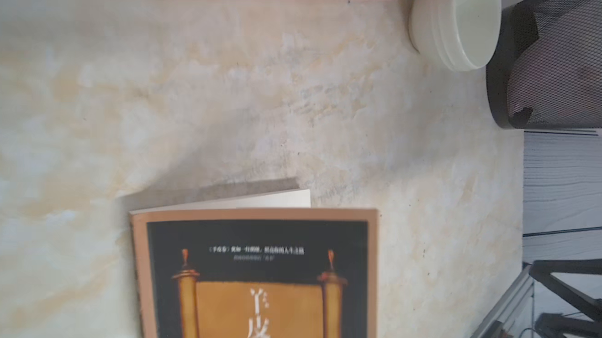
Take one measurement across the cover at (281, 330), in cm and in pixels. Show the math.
True span ≈ 14.3 cm
Edge pixels: (144, 330), (374, 330)
Apparent span = 374 − 144 = 230 px
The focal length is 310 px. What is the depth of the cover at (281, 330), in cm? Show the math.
Distance from the camera = focal length × true span / apparent span = 310 × 14.3 / 230 = 19.3 cm
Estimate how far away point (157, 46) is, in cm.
19.5
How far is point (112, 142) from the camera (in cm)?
18.5
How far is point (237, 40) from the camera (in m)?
0.226
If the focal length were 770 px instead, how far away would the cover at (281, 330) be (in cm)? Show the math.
Distance from the camera = focal length × true span / apparent span = 770 × 14.3 / 230 = 47.9 cm
